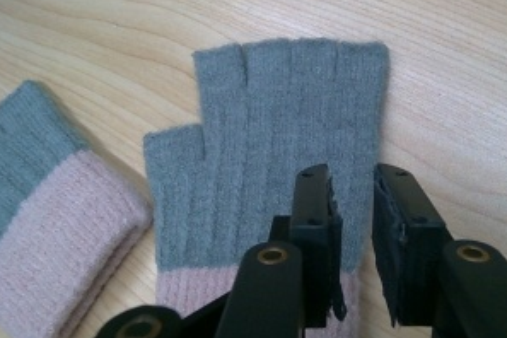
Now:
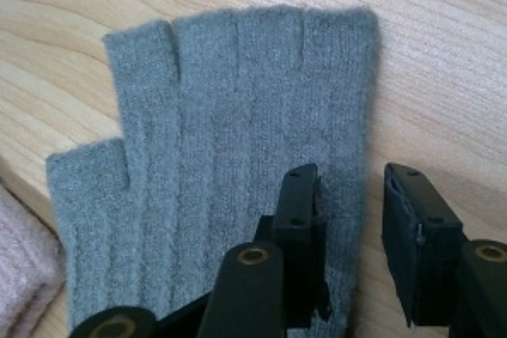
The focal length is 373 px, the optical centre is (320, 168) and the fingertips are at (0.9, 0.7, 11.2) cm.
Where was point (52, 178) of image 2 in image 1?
[148, 149]
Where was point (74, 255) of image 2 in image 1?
[162, 204]
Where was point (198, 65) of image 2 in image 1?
[262, 75]
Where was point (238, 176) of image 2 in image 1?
[288, 150]
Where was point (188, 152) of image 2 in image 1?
[252, 133]
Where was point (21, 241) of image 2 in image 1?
[122, 193]
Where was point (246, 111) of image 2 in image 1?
[296, 107]
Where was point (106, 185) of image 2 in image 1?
[189, 155]
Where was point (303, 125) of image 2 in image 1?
[335, 117]
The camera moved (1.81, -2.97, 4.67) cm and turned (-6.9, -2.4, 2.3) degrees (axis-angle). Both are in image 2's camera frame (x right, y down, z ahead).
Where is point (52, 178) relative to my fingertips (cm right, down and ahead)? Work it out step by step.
In image 1: (148, 149)
Lens distortion: small
Without the rotation = (148, 149) rotated by (6.9, 2.4, -2.3) degrees = (163, 111)
Disparity in x = 163 - 52 = 111 px
Pixels from centre = 163 - 320 = -157 px
Depth = (focal length · move right - pixels from centre · move ahead) / disparity = (373 · 1.81 - (-157) · 4.67) / 111 = (675.13 - (-733.19)) / 111 = 1408.32 / 111 = 12.7 cm
Right of the camera = (x - centre x) · depth / focal length = (52 - 320) · 12.7 / 373 = -9.1 cm
Down from the camera = (y - centre y) · depth / focal length = (178 - 168) · 12.7 / 373 = 0.3 cm
From the fingertips = (right, down, depth) - fingertips = (-9.1, 0.3, 12.7) - (0.9, 0.7, 11.2) = (-10.0, -0.4, 1.5) cm
Would the fingertips close on that exact spot? no
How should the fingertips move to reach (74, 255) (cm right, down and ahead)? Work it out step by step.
In image 1: (162, 204)
Lens distortion: small
Without the rotation = (162, 204) rotated by (6.9, 2.4, -2.3) degrees = (182, 165)
Disparity in x = 182 - 74 = 108 px
Pixels from centre = 182 - 320 = -138 px
Depth = (focal length · move right - pixels from centre · move ahead) / disparity = (373 · 1.81 - (-138) · 4.67) / 108 = (675.13 - (-644.46)) / 108 = 1319.59 / 108 = 12.2 cm
Right of the camera = (x - centre x) · depth / focal length = (74 - 320) · 12.2 / 373 = -8.0 cm
Down from the camera = (y - centre y) · depth / focal length = (255 - 168) · 12.2 / 373 = 2.8 cm
From the fingertips = (right, down, depth) - fingertips = (-8.0, 2.8, 12.2) - (0.9, 0.7, 11.2) = (-8.9, 2.1, 1.0) cm
Would the fingertips close on that exact spot? no
